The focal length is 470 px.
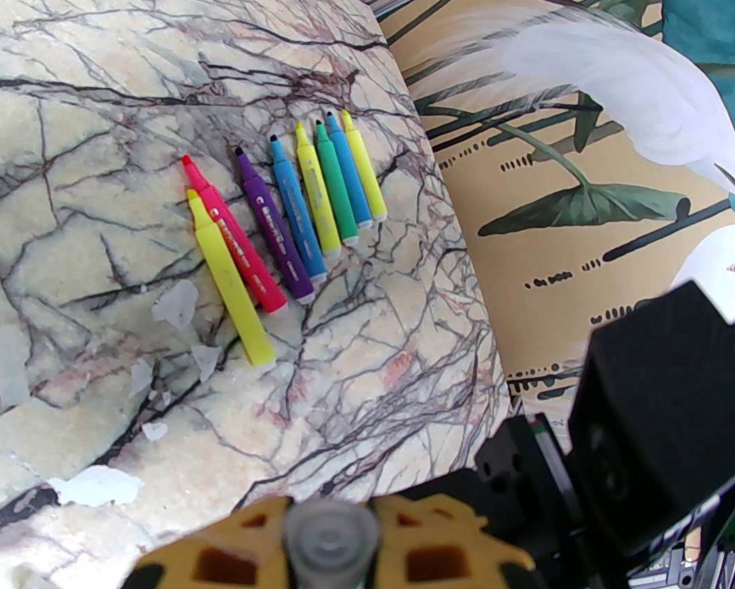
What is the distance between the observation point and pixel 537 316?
72.6cm

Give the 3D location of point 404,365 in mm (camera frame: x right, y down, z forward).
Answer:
(36, 68, 450)

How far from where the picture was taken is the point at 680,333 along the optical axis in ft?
0.23

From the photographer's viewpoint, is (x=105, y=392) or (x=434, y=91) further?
(x=434, y=91)

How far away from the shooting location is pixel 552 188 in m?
0.67

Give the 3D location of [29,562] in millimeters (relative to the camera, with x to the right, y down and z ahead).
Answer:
(-150, 124, 137)

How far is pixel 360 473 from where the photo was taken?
35.6 cm

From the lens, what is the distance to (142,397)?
8.62 inches

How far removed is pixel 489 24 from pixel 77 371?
2.396ft

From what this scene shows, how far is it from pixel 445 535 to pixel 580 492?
8.2 centimetres

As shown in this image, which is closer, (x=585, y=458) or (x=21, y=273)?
(x=585, y=458)

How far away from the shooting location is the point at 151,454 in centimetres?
21.4

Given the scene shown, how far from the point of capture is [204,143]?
29.6 centimetres

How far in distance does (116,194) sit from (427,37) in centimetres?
63.6

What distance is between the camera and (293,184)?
0.35 m

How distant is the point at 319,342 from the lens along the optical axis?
0.35 meters

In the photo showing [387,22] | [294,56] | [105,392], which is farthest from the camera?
[387,22]

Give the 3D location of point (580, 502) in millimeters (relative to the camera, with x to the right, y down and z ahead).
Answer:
(70, 66, 125)

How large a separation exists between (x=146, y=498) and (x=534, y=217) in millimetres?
655

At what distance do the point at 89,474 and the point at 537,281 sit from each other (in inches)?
26.67

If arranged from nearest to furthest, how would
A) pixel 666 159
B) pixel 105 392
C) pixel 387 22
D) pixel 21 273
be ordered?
1. pixel 21 273
2. pixel 105 392
3. pixel 666 159
4. pixel 387 22

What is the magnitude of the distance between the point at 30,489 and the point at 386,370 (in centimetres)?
31.8

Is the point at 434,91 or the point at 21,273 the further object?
the point at 434,91
